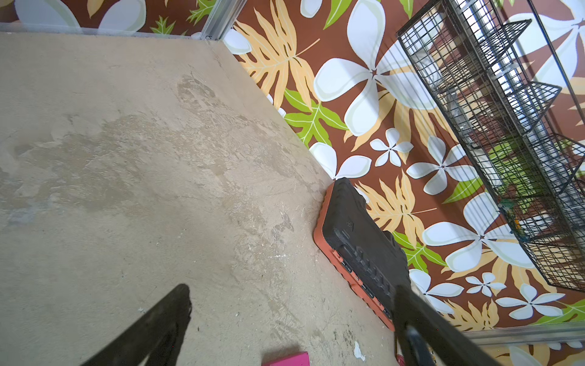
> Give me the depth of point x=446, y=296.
I'd estimate 68.5 centimetres.
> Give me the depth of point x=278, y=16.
I'd estimate 47.0 centimetres.
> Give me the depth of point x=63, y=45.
I'd estimate 22.6 centimetres.
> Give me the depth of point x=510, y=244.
I'd estimate 54.3 centimetres.
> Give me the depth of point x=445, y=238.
I'd estimate 59.2 centimetres.
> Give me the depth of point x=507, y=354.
I'd estimate 65.2 centimetres.
